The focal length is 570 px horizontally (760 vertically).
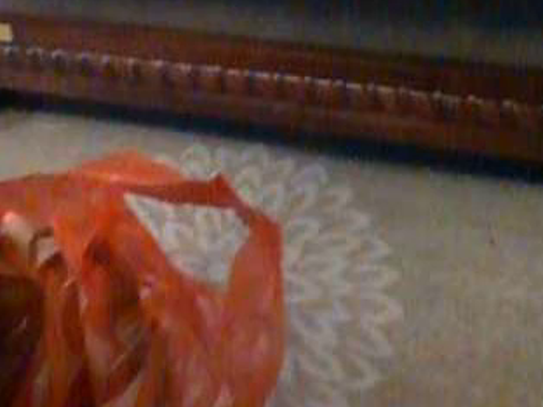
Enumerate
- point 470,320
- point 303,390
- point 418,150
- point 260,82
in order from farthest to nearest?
point 418,150 → point 260,82 → point 470,320 → point 303,390

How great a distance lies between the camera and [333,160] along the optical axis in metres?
0.884

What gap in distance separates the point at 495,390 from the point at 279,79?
383mm

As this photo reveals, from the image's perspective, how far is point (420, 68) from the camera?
2.418ft

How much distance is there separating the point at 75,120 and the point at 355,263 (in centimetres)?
50.8

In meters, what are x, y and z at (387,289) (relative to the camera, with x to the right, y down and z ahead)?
(0.141, 0.081, 0.721)

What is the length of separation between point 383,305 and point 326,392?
0.129m

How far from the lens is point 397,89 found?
748 millimetres

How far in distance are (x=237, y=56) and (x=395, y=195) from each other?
0.878 feet

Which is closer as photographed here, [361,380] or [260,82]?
[361,380]

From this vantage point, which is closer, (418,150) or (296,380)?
(296,380)

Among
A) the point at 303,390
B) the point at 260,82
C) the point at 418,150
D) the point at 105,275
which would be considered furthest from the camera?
the point at 418,150

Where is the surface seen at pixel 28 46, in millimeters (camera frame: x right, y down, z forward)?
(-354, -173, 809)

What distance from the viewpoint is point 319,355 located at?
654 millimetres

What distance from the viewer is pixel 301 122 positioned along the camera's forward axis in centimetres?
79.2

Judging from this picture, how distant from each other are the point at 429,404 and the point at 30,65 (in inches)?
25.39

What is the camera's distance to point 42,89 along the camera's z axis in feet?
2.746

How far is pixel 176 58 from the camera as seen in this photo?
0.784m

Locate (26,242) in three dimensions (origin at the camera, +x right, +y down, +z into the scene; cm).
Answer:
(-16.4, 1.9, 36.3)

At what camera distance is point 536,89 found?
0.720 m

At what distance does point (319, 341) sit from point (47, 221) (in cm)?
38.0

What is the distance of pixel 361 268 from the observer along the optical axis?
2.439 feet

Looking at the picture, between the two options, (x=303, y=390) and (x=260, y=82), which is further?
(x=260, y=82)
